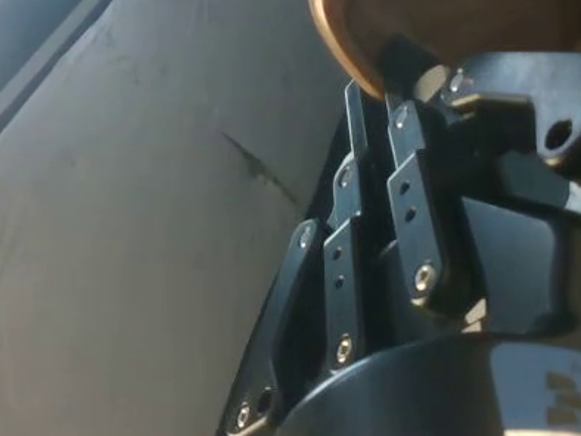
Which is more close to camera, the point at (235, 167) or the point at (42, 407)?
That's the point at (42, 407).
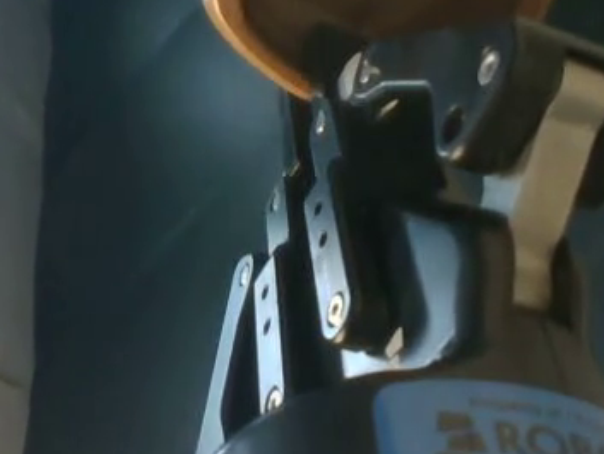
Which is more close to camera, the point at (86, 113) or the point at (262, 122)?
That's the point at (262, 122).
